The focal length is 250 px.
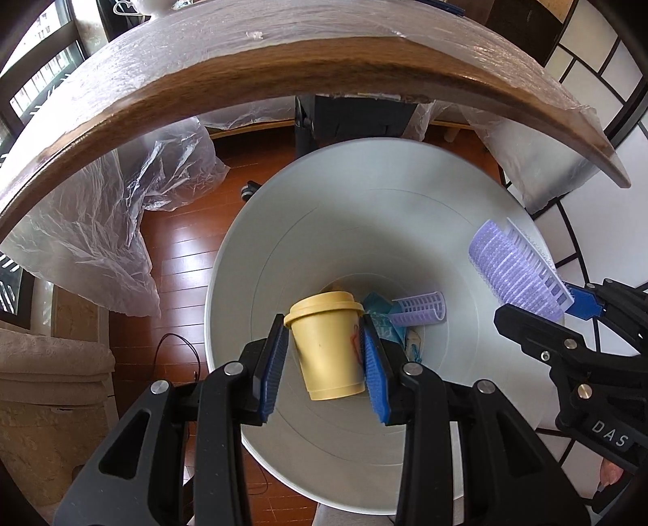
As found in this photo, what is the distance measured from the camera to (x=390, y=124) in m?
0.16

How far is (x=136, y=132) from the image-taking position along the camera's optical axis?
61mm

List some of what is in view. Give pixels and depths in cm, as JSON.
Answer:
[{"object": "yellow lidded cup", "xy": [326, 347], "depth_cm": 9.2}, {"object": "smaller roller", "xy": [421, 312], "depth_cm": 31.2}, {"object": "white bin", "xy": [283, 226], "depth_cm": 18.2}]

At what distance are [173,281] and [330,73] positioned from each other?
102.6 cm

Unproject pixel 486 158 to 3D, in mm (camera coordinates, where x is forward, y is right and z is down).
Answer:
(1139, 971, -628)

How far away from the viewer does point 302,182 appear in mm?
174

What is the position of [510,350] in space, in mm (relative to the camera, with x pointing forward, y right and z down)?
(186, 189, 87)

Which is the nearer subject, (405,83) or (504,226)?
(405,83)

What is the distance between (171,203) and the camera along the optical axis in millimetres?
465

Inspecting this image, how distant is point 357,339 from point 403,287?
249 millimetres

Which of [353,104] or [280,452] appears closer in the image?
[280,452]

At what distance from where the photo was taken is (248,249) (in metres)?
0.16

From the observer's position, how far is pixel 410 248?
0.27m

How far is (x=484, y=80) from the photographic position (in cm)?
6.7

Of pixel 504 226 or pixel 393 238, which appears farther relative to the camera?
pixel 393 238

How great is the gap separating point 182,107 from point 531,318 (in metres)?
0.17

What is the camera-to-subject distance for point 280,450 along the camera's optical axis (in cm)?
11.1

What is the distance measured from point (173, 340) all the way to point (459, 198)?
995mm
